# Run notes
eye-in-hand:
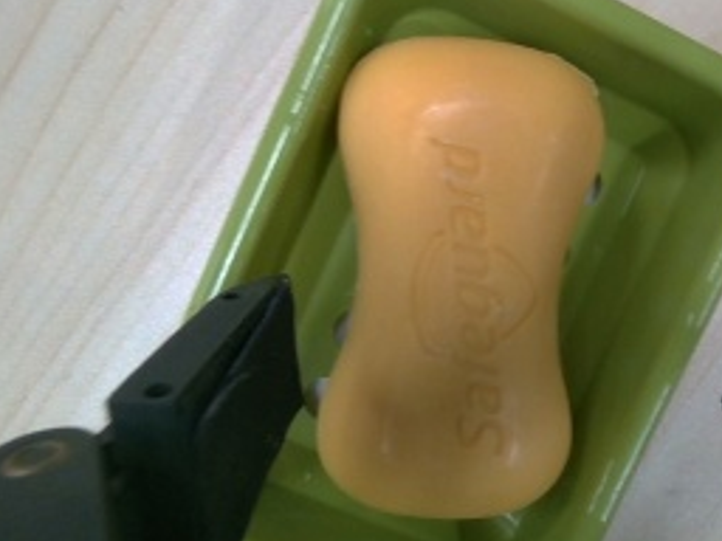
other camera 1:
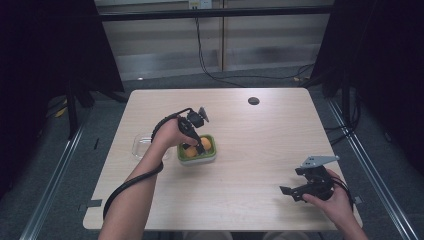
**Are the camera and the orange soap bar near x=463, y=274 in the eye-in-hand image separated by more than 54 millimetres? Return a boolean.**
True

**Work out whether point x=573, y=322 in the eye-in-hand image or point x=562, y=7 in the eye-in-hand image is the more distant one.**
Point x=573, y=322 in the eye-in-hand image.

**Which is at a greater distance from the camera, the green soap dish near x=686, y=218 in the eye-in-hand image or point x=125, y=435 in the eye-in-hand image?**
The green soap dish near x=686, y=218 in the eye-in-hand image.

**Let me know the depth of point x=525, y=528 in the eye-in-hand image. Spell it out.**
One hundred twenty-nine millimetres.

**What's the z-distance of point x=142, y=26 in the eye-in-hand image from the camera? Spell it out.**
One hundred forty-eight millimetres.

